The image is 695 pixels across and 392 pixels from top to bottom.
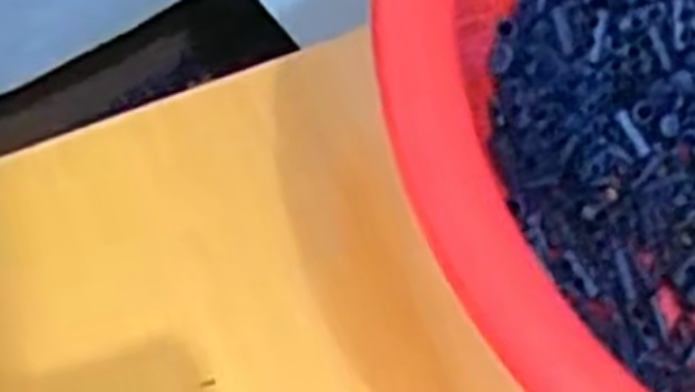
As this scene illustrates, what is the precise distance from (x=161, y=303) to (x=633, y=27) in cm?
18.7

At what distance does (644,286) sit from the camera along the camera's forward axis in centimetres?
39.9

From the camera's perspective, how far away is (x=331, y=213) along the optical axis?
40.3 cm

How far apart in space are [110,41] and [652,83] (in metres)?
0.50

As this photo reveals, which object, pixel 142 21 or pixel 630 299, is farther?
pixel 142 21

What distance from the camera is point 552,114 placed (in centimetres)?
40.7

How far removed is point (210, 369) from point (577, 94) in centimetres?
15.7

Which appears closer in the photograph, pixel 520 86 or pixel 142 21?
pixel 520 86

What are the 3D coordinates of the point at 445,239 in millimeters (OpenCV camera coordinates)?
(25, 11, 300)

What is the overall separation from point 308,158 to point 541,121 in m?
0.08

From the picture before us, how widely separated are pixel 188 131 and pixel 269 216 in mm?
43

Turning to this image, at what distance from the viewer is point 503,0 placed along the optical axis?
0.41 metres

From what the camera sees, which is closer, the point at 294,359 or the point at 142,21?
the point at 294,359

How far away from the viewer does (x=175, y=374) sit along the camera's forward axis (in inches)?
15.23

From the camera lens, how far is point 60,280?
394 millimetres

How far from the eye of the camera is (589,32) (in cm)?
40.9

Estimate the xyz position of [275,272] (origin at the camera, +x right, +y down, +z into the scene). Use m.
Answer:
(-0.024, 0.026, 0.399)

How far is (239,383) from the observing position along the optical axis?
0.39 metres

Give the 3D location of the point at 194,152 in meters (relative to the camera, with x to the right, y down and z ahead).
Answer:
(-0.052, -0.015, 0.411)

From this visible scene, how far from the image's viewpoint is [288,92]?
415mm
